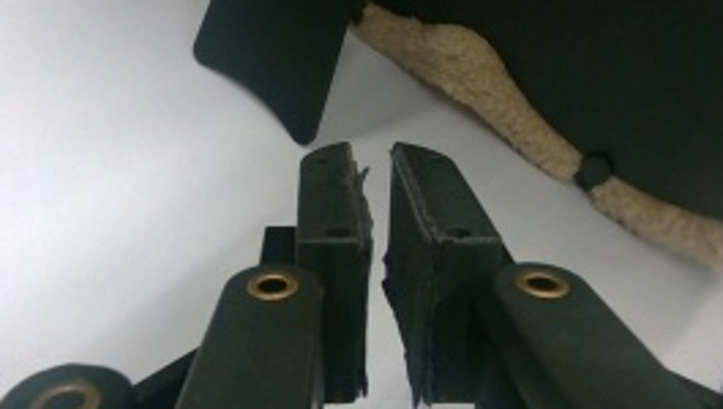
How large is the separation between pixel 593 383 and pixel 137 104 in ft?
0.520

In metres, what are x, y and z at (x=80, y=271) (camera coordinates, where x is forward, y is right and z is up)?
(0.148, -0.072, -0.017)

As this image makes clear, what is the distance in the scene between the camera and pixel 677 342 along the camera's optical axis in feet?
0.539

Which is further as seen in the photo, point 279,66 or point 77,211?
point 279,66

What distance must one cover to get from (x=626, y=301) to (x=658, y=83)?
0.060 m

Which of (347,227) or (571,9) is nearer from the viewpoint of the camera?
(347,227)

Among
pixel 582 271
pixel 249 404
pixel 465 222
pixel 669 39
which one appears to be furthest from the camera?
pixel 582 271

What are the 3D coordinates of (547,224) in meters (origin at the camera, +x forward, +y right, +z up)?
(0.179, 0.055, -0.006)

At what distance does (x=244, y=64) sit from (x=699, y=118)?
131mm

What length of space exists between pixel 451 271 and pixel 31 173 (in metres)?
0.132

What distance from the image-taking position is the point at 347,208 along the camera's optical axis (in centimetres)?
9.3

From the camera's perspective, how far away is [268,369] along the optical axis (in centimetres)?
6.3

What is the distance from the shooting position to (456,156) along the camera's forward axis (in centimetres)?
18.9

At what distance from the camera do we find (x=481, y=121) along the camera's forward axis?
0.198 metres

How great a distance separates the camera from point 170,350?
0.463ft

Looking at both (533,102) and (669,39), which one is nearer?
(669,39)

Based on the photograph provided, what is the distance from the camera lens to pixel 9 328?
138mm

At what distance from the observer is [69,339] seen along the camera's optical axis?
0.455ft

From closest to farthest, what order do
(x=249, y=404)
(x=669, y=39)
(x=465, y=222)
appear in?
(x=249, y=404) < (x=465, y=222) < (x=669, y=39)

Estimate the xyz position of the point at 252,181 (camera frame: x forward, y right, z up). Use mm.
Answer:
(172, -32, 7)

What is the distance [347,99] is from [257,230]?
2.26 inches

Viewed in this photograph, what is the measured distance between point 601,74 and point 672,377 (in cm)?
12.2

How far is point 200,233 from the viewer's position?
0.524 ft
